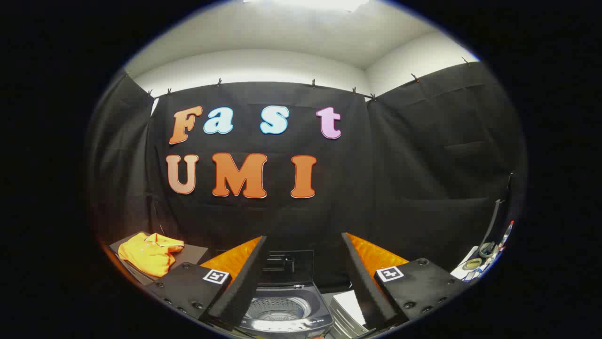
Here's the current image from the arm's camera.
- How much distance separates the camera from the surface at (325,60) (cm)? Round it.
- Somewhere near 144 cm.
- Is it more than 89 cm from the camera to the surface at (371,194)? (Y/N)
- Y
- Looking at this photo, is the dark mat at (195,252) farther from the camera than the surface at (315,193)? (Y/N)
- N
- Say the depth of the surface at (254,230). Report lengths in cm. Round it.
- I'd say 97 cm.
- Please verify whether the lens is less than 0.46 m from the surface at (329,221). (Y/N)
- N
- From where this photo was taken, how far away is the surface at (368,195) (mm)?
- It's roughly 1124 mm from the lens.
